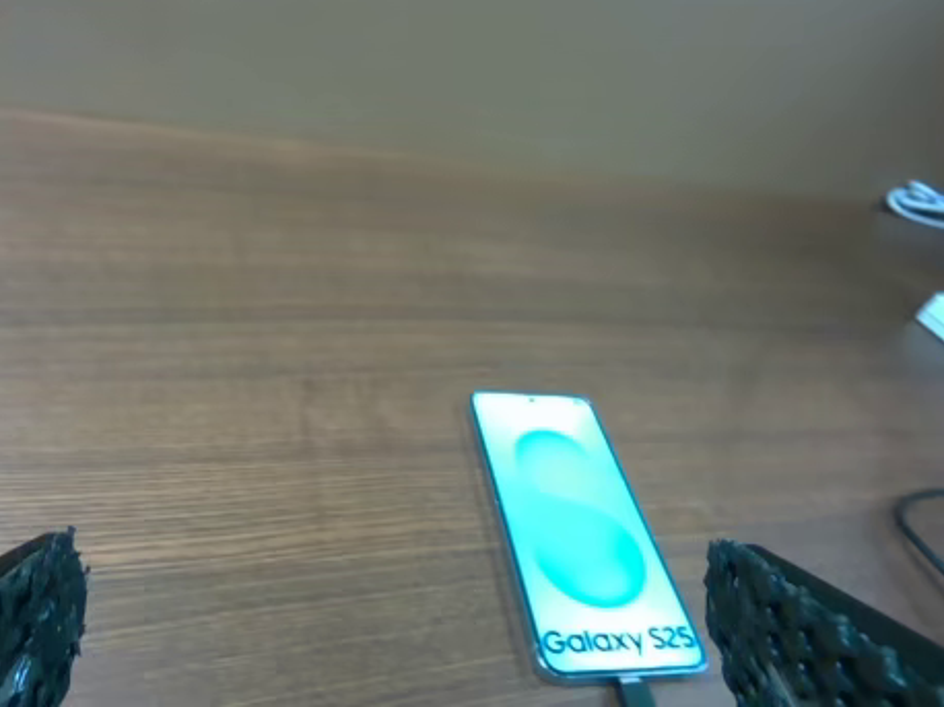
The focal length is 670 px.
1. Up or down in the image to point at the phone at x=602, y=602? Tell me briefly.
Shift down, then it points at the phone at x=602, y=602.
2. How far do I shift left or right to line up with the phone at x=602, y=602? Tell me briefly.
It comes to 7.9 centimeters right.
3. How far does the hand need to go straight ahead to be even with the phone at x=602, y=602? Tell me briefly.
Roughly 12.5 centimeters.
